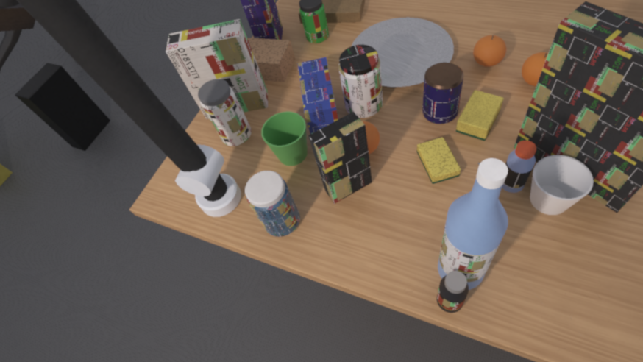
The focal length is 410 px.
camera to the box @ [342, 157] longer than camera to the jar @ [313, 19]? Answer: no
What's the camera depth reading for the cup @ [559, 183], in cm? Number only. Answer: 73.3
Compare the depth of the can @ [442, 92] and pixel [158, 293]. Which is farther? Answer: pixel [158, 293]
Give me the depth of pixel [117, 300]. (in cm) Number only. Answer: 163.8
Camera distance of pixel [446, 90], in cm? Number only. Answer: 78.1
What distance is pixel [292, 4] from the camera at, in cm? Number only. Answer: 119.4
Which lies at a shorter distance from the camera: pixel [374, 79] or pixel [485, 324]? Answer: pixel [485, 324]
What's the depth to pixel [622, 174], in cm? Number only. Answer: 64.4
